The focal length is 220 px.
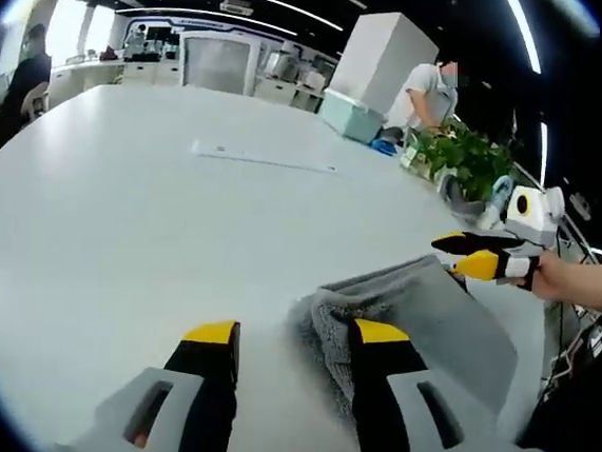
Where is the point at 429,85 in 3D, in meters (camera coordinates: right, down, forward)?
(0.836, -0.905, 1.057)

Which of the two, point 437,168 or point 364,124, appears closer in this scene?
point 437,168

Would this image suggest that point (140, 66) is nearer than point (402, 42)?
Yes

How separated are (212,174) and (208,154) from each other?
0.057 meters

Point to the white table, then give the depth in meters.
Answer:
(114, 230), 0.137 meters

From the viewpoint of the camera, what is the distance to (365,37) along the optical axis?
2.542 m

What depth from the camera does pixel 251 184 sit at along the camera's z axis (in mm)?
262

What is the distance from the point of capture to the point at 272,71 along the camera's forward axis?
9.089 ft

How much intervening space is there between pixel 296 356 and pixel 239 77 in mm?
1053

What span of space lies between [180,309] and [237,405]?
0.226 ft

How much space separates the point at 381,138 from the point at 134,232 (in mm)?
817

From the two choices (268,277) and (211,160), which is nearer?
(268,277)

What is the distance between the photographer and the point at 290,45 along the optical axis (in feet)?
14.709

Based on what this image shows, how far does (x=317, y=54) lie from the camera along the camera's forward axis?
463.9 cm

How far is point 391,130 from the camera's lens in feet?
2.382

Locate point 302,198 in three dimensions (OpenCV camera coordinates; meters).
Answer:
(0.001, -0.034, 0.278)

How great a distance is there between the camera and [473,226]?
1.823 feet

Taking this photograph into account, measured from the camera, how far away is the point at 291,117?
0.652m
